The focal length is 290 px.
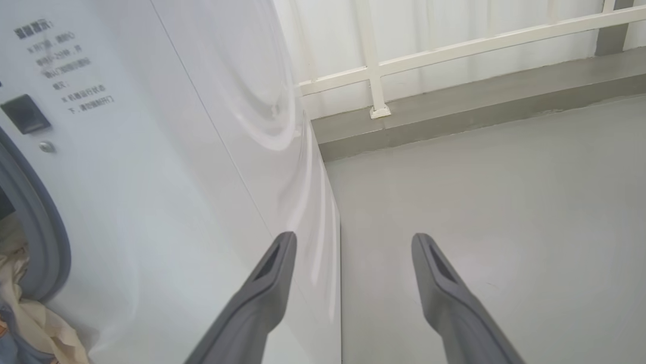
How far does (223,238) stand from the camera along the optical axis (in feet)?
0.750

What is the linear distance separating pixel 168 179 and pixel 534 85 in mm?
1213

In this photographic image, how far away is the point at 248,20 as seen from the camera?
1.234ft

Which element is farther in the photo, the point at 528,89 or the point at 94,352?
the point at 528,89

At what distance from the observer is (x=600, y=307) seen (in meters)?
0.401

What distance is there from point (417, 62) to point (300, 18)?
0.422 metres

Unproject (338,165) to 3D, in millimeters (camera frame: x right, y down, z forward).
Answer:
(55, -58, 1062)

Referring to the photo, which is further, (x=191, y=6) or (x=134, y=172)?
(x=191, y=6)

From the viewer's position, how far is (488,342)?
0.060 meters

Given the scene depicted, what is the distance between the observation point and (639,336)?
0.349 m

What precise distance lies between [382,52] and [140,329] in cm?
107.0

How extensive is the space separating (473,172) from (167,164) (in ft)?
2.607

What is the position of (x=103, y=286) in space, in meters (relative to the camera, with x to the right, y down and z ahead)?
(-0.217, 0.104, 0.291)

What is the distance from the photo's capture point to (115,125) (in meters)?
0.184

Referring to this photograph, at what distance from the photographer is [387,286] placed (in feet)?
1.831

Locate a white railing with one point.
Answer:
[375,69]

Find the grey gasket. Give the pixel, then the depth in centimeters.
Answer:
[30,218], 24.6 centimeters

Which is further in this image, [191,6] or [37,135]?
[191,6]

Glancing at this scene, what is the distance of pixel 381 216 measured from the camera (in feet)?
2.471
